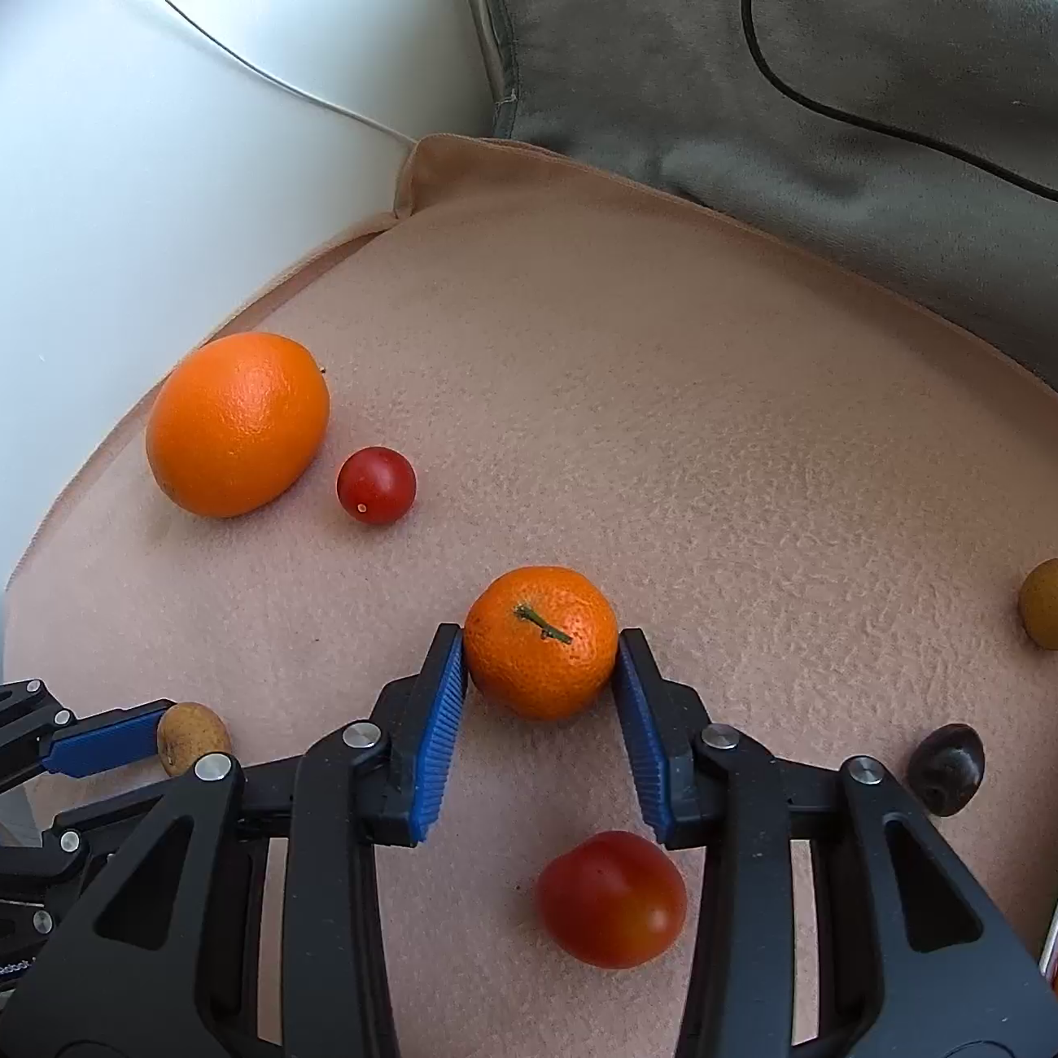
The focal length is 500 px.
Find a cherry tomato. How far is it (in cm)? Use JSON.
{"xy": [377, 485], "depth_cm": 14.5}
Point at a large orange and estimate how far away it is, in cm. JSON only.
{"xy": [238, 424], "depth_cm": 14.2}
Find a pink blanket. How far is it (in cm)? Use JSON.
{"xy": [694, 408], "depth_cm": 16.1}
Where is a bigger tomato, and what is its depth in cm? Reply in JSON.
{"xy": [613, 900], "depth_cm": 7.5}
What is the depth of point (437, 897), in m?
0.096
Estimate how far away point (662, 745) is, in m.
0.075
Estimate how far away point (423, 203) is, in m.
0.271
